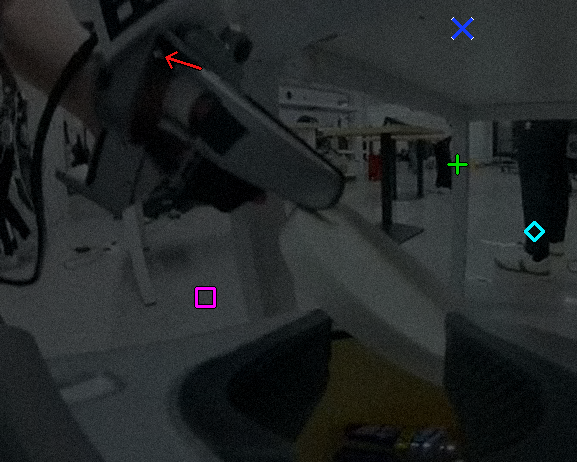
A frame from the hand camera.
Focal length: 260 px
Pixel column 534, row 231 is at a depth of 32.9 inches.
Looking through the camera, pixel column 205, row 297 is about 51.0 inches away.
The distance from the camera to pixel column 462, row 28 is 7.7 inches.
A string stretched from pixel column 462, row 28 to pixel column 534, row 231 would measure 45.2 inches.
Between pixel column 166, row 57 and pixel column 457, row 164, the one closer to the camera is pixel column 166, row 57.
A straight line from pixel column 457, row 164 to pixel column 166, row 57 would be 33.6 inches long.
